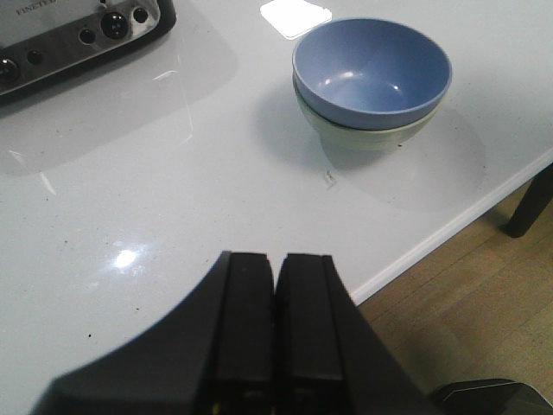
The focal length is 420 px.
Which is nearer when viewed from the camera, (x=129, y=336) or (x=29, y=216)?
(x=129, y=336)

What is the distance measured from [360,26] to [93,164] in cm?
28.9

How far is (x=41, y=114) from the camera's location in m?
0.453

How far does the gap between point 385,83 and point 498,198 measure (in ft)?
0.485

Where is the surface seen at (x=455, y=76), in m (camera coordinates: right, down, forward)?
(0.186, -0.117, 0.446)

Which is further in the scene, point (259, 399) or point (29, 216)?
point (29, 216)

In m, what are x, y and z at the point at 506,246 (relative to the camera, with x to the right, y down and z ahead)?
(0.630, 0.160, 1.174)

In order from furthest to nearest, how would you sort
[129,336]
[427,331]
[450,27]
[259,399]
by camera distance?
1. [427,331]
2. [450,27]
3. [129,336]
4. [259,399]

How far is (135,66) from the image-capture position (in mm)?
487

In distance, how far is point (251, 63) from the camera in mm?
479

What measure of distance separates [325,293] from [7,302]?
13.33 inches

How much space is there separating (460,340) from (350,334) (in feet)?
3.663

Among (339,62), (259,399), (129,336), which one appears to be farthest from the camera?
(339,62)

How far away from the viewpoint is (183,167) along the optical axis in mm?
403

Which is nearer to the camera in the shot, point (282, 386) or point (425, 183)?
point (282, 386)

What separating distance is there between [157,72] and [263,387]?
46.0 cm

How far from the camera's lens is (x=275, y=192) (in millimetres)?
380

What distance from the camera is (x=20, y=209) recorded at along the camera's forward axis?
0.388 m

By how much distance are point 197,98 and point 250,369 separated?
1.338 ft

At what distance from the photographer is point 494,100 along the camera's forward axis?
1.390 feet

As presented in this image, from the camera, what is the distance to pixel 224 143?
1.364 ft

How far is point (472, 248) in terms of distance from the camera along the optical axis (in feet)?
3.868

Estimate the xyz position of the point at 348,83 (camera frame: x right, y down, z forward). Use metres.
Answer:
(0.071, -0.105, 0.424)
